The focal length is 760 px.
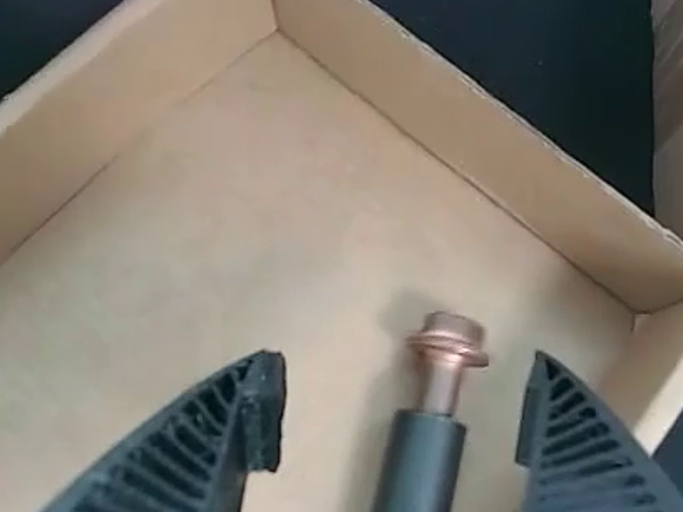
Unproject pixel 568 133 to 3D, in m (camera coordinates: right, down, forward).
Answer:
(0.069, -0.037, 0.233)

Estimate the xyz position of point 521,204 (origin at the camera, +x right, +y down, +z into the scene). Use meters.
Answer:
(0.051, -0.015, 0.219)

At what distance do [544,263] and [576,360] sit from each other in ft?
0.095

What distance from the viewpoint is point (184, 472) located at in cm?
10.0

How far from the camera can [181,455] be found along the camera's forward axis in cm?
10.3

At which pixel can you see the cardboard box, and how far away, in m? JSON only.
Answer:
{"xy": [210, 243], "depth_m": 0.220}

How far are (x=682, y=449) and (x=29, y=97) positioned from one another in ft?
0.628

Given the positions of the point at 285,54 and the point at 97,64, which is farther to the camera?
the point at 285,54

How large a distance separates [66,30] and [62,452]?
0.430ft

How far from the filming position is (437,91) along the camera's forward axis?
0.683ft

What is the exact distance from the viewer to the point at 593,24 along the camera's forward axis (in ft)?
0.811

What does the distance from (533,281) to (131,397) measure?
0.385ft

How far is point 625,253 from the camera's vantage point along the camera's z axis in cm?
20.4

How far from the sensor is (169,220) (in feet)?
0.729

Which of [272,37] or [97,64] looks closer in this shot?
[97,64]

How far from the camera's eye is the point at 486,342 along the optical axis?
0.702ft

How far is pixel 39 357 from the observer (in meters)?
0.209
